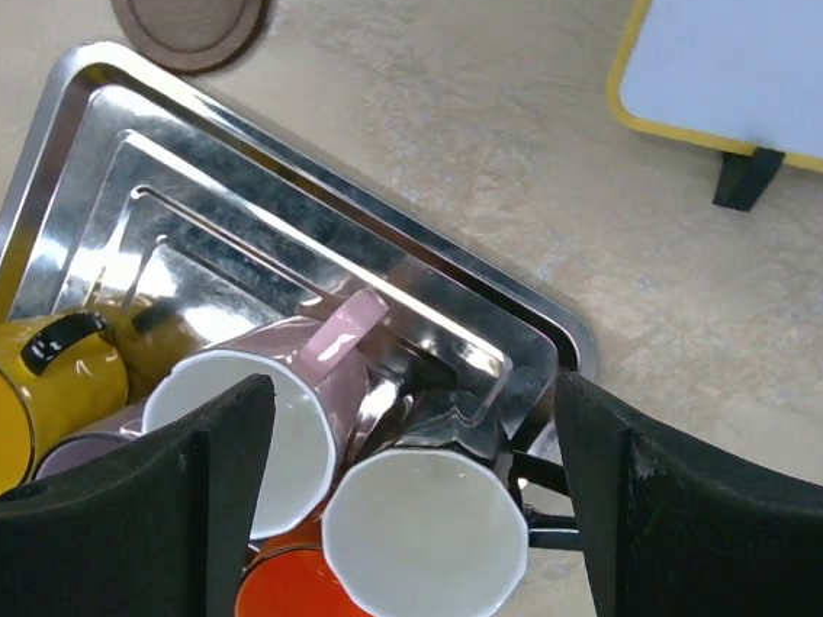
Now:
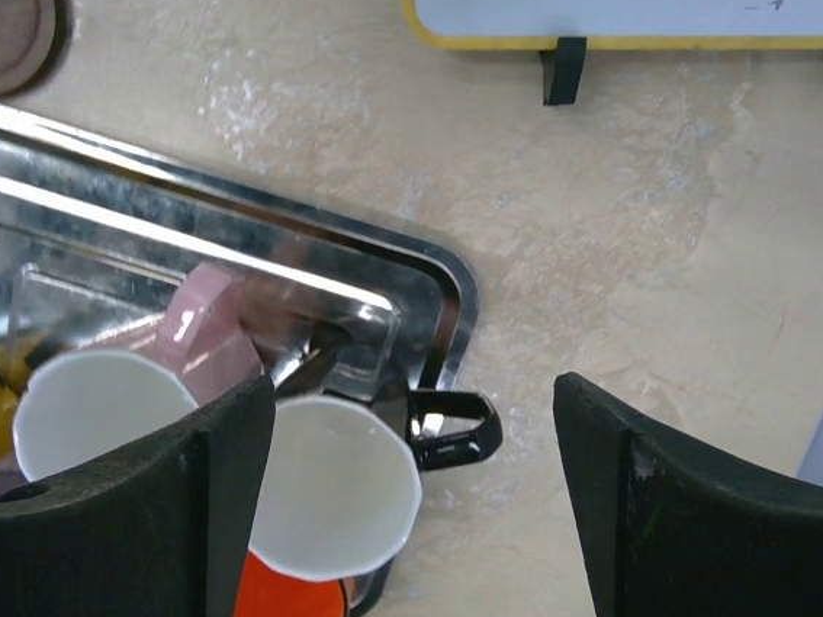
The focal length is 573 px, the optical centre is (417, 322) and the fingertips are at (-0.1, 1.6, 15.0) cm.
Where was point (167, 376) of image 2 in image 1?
[306, 392]
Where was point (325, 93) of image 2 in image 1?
[496, 140]
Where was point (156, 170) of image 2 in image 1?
[311, 175]
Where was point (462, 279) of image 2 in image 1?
[583, 351]
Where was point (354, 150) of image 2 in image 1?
[509, 201]
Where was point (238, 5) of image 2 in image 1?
[435, 37]
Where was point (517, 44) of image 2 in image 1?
[710, 142]
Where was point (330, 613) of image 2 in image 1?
out of view
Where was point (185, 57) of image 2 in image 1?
[368, 75]
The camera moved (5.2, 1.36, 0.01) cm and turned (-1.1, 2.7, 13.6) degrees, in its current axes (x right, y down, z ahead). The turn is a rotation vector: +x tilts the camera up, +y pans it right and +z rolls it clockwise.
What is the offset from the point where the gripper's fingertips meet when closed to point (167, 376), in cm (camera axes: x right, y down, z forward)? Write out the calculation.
Same point in image 1: (306, 392)
Lens distortion: small
Corrected for the turn = (306, 392) rotated by (1.1, -2.7, -13.6) degrees = (297, 409)
Parallax in x = 297 − 167 = 130 px
Pixels from centre = 297 − 417 = -120 px
Depth = (focal length × move right − pixels from centre × move ahead) ÷ parallax = (573 × 5.2 − (-120) × 0.01) ÷ 130 = (2979.6 − (-1.2)) ÷ 130 = 2980.8 ÷ 130 = 22.9 cm
Right of the camera = (x − centre x) × depth ÷ focal length = (167 − 417) × 22.9 ÷ 573 = -10.0 cm
Down from the camera = (y − centre y) × depth ÷ focal length = (376 − 322) × 22.9 ÷ 573 = 2.2 cm
From the fingertips = (right, down, depth) − fingertips = (-10.0, 2.2, 22.9) − (-0.1, 1.6, 15.0) = (-9.9, 0.6, 7.9) cm
Between the fingers? no
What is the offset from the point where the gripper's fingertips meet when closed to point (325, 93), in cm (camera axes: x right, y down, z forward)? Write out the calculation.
Same point in image 1: (496, 140)
Lens distortion: small
Corrected for the turn = (496, 140) rotated by (1.1, -2.7, -13.6) degrees = (423, 118)
Parallax in x = 423 − 325 = 98 px
Pixels from centre = 423 − 417 = 6 px
Depth = (focal length × move right − pixels from centre × move ahead) ÷ parallax = (573 × 5.2 − 6 × 0.01) ÷ 98 = (2979.6 − 0.06) ÷ 98 = 2979.54 ÷ 98 = 30.4 cm
Right of the camera = (x − centre x) × depth ÷ focal length = (325 − 417) × 30.4 ÷ 573 = -4.9 cm
Down from the camera = (y − centre y) × depth ÷ focal length = (93 − 322) × 30.4 ÷ 573 = -12.1 cm
From the fingertips = (right, down, depth) − fingertips = (-4.9, -12.1, 30.4) − (-0.1, 1.6, 15.0) = (-4.8, -13.7, 15.4) cm
Between the fingers? no
